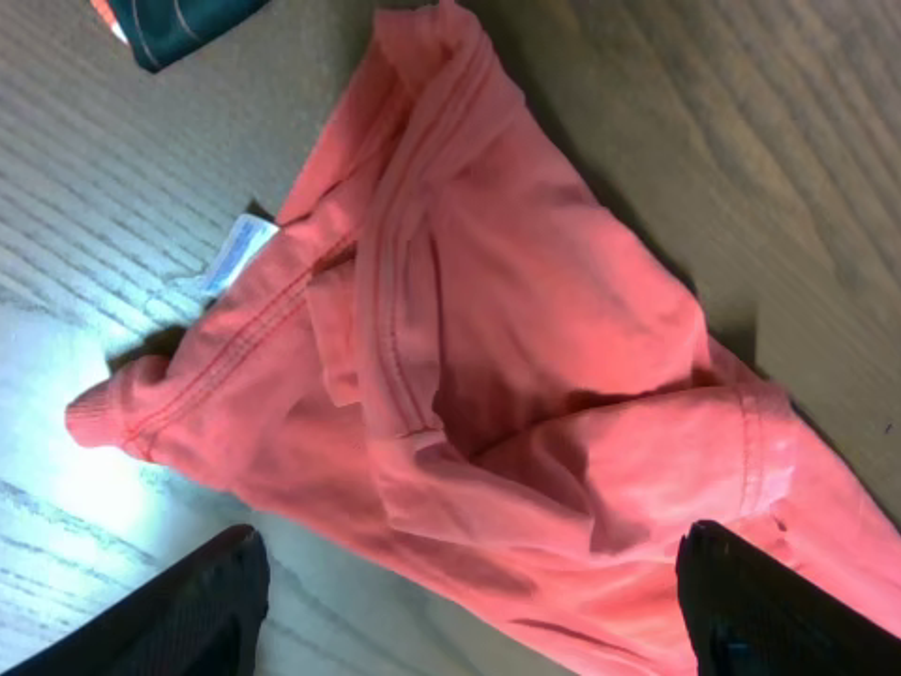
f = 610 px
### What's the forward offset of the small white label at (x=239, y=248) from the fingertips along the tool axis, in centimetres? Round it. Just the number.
13

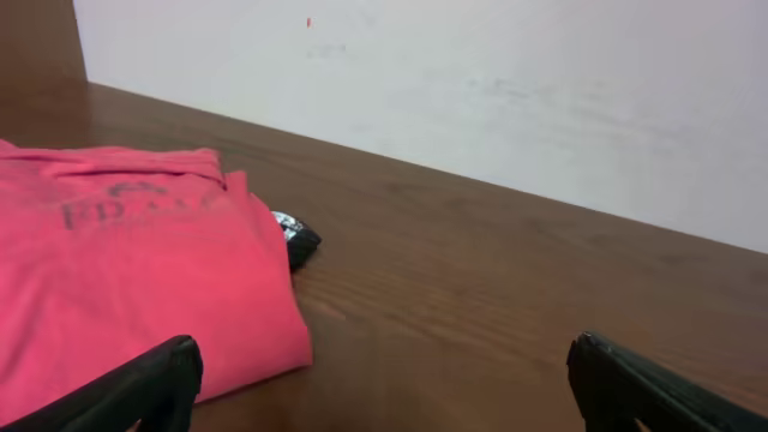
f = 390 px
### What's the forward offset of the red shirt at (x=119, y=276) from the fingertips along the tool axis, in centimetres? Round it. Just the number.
12

